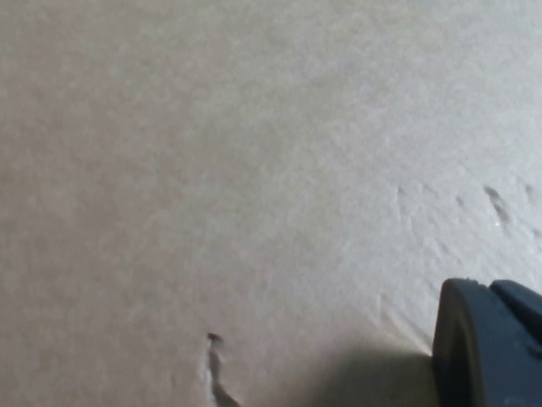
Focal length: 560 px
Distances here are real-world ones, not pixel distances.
**Question:** distance between the spot at pixel [169, 88] and the spot at pixel [414, 171]?
**Answer:** 7.3 centimetres

**Question:** Looking at this photo, what's the depth of the spot at pixel [313, 112]?
**Answer:** 16.2 centimetres

**Question:** How much distance separates the camera from the spot at pixel [279, 379]?
**Answer:** 11.5 centimetres

**Question:** Hey, which is nearer the camera, the spot at pixel [274, 361] or the spot at pixel [169, 88]?
**Answer:** the spot at pixel [274, 361]

**Question:** What's the distance from my viewpoint to the spot at pixel [485, 234]?
**Answer:** 16.2 centimetres

